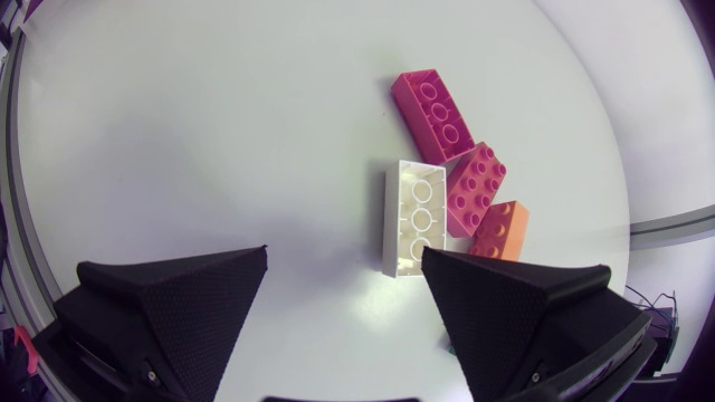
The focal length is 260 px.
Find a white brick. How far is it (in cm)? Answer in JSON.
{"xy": [412, 218], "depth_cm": 13.5}
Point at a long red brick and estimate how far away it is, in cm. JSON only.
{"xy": [435, 112], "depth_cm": 15.6}
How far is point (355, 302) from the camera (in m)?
0.137
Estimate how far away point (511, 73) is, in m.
0.222
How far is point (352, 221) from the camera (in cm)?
14.5
